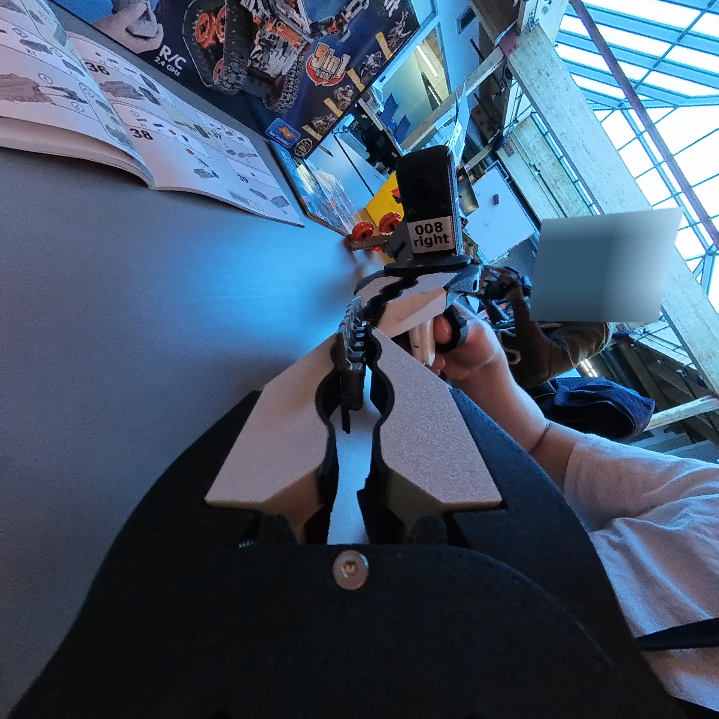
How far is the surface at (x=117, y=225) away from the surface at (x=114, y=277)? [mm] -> Best guess: 38 mm.
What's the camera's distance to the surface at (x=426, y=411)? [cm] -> Depth: 8.7 cm.
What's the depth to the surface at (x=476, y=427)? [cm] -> 8.2 cm, roughly.
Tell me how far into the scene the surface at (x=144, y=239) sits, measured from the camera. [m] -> About 0.173 m from the camera.
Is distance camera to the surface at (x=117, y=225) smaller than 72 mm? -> nope
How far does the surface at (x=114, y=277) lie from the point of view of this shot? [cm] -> 14.8 cm or so.
